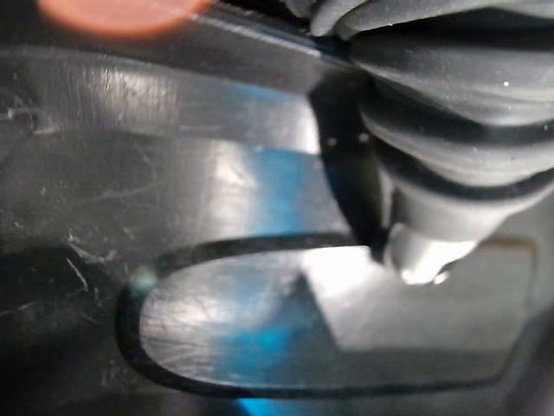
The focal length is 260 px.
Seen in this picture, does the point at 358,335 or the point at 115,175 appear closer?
the point at 115,175

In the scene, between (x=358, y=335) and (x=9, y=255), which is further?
(x=358, y=335)

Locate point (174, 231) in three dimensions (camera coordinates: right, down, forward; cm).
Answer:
(-4.4, 0.6, 10.3)

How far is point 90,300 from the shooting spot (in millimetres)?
103

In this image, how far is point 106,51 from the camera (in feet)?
0.251

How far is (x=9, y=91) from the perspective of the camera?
0.253ft

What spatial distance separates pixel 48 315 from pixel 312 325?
11.2cm

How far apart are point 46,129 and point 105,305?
68 millimetres

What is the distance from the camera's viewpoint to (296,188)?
0.108 m

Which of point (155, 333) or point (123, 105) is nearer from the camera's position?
point (123, 105)

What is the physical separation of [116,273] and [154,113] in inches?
2.49

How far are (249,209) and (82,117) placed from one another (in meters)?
0.063

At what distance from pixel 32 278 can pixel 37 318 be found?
1.6 centimetres

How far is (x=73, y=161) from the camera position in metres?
0.087

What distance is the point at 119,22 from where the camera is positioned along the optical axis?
0.237ft

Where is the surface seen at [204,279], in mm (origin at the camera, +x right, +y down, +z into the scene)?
(-35, 27, 113)

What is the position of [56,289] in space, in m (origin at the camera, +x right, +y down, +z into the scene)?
(-0.086, 0.027, 0.098)

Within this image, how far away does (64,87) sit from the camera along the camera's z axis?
0.255 feet

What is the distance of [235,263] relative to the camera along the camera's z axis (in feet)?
0.372

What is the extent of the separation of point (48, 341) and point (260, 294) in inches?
3.25

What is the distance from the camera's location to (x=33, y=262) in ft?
0.307
